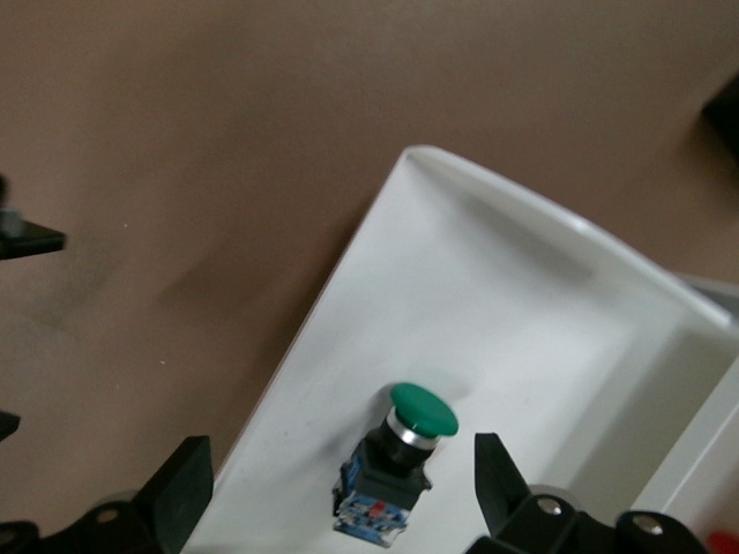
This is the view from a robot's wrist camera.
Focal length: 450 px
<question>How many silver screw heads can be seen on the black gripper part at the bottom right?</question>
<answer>There are two silver screw heads.</answer>
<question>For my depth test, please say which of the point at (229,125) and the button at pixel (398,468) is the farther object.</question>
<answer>point at (229,125)</answer>
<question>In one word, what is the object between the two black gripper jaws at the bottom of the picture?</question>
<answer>Button</answer>
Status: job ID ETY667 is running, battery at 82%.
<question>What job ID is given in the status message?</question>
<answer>Job ID ETY667</answer>
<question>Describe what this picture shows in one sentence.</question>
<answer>A push button with a green cap lies in a white plastic container on a brown surface, with black gripper jaws at the bottom of the view.</answer>
